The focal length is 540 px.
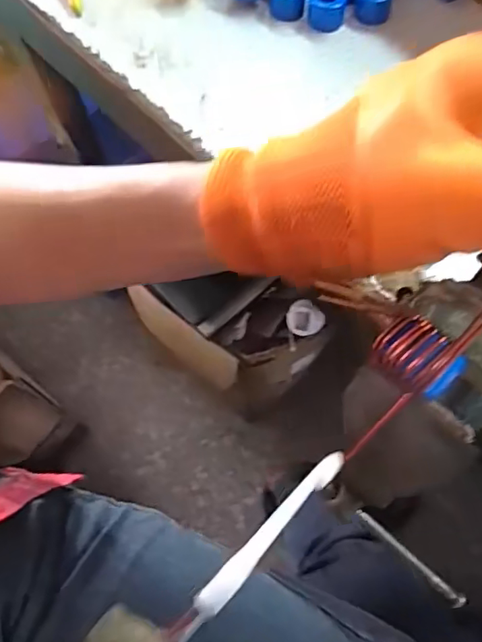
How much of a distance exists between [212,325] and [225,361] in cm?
7.8

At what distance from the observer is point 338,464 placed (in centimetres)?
19.0

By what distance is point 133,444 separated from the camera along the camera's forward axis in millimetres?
1006

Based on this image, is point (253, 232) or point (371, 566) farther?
point (371, 566)

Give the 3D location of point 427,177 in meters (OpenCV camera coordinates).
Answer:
(0.057, -0.044, 0.162)

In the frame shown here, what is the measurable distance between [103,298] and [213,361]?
0.396 metres

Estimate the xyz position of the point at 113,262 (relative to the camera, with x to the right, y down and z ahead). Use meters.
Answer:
(-0.061, -0.028, 0.266)

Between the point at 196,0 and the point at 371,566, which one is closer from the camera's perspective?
the point at 196,0

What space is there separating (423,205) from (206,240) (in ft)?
0.301

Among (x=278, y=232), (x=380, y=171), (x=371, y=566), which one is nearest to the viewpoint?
(x=380, y=171)

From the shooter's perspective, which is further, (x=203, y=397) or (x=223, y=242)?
(x=203, y=397)

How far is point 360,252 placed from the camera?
18.4cm

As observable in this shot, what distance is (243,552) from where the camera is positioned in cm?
20.4

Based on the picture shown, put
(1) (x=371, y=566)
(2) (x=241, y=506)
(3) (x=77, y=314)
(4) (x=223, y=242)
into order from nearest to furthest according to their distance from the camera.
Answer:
1. (4) (x=223, y=242)
2. (1) (x=371, y=566)
3. (2) (x=241, y=506)
4. (3) (x=77, y=314)

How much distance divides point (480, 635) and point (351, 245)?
0.785 metres

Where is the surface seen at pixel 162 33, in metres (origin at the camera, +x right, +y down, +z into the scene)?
(-0.056, -0.209, 0.404)

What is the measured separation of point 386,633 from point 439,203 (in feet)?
1.137

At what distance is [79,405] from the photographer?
1.049m

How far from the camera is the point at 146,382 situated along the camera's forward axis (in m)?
1.049

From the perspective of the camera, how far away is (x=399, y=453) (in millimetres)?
195

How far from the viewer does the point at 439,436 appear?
0.618ft

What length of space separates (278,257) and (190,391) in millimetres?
837

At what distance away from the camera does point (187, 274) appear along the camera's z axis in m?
0.266
